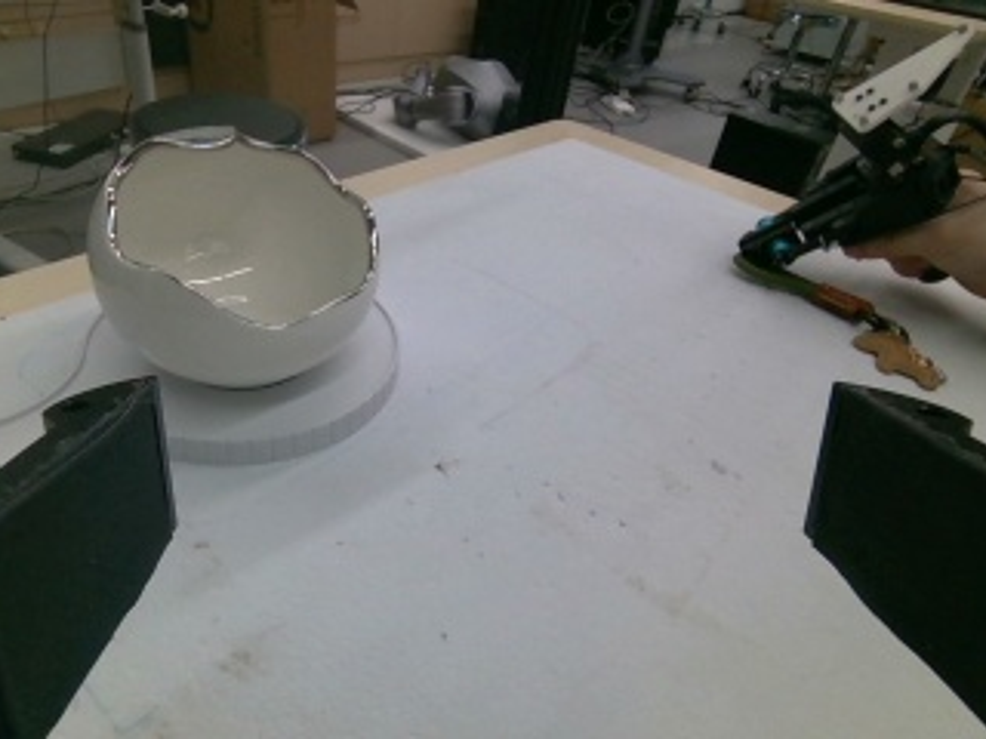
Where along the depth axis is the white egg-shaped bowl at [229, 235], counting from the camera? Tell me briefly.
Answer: Maybe 36 centimetres.
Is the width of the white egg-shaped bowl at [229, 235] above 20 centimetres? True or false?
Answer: false
